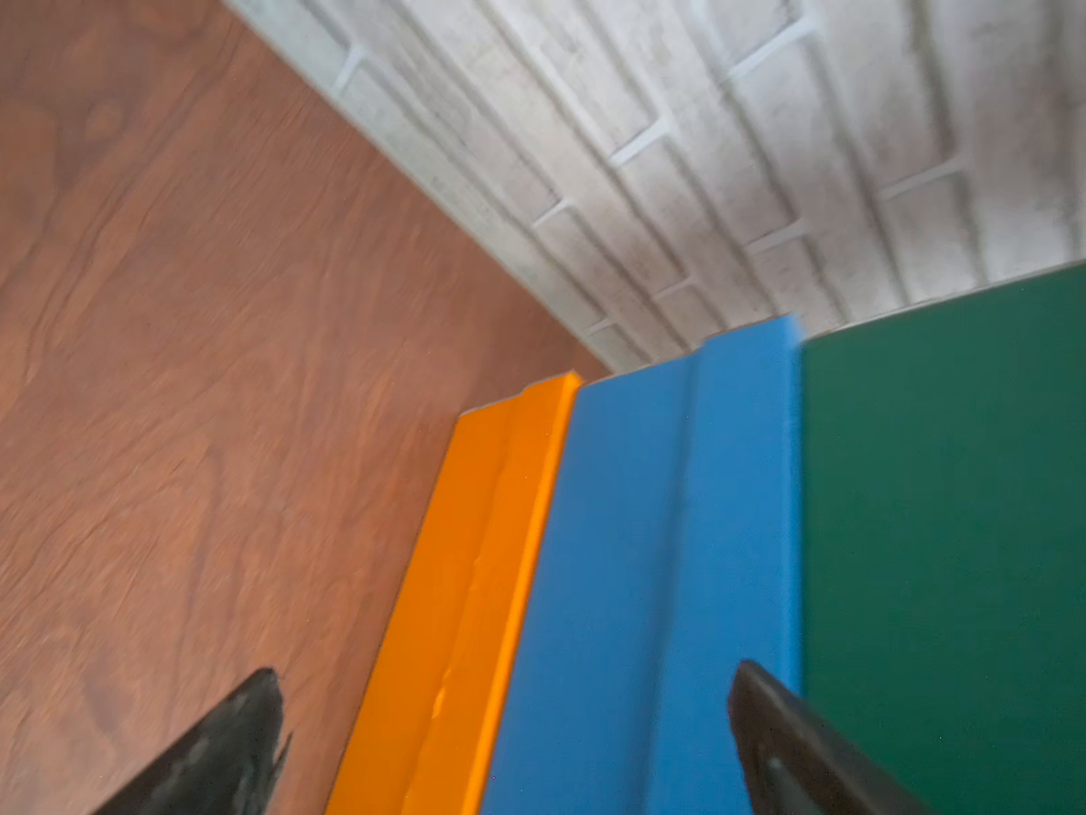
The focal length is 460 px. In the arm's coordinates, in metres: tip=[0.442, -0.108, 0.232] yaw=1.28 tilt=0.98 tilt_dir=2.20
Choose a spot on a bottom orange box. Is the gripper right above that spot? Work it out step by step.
Bottom orange box: at (418, 754)
Going straight down, the gripper lands at: (249, 598)
Error right in the image ≈ 0.066 m
Error up in the image ≈ -0.066 m
Image right, in the arm's axes = (cos(yaw), sin(yaw)) = (cos(1.28), sin(1.28)) = (0.287, 0.958)
Image up, in the arm's axes = (-sin(yaw), cos(yaw)) = (-0.958, 0.287)
Move = error right × image right + error up × image up = 0.066 × (0.287, 0.958) + (-0.066) × (-0.958, 0.287) = (0.082, 0.044) m
Target = tip + move = (0.442, -0.108) + (0.082, 0.044) = (0.524, -0.064) m
Distance to move = √(0.082² + 0.044²) = 0.093 m
Lined up (within 0.02 m)? 0.093 ≥ 0.02, so no
